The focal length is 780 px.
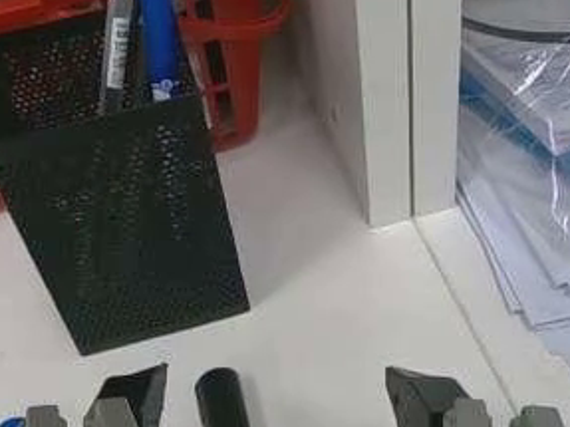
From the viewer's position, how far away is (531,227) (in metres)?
0.312

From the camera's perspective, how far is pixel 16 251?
359 mm

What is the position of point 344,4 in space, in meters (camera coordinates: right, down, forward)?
(0.021, -0.075, 0.281)

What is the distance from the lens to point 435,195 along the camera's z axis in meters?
0.336

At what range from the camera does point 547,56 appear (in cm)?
32.4

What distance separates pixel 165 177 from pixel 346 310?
0.096 m

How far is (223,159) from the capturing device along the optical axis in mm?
386

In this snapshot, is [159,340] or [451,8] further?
[159,340]

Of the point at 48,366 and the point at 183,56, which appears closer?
the point at 183,56

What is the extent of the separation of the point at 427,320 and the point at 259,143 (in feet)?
0.443

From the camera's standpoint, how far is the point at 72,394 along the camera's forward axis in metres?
0.297

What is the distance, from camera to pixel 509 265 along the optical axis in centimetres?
31.0

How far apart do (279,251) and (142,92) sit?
0.094 m

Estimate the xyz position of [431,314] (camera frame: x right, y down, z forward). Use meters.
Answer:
(0.056, 0.039, 0.305)

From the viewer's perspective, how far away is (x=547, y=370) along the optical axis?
281mm

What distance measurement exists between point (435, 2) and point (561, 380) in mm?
139

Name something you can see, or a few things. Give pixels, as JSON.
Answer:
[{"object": "black mesh pen holder", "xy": [118, 193]}]
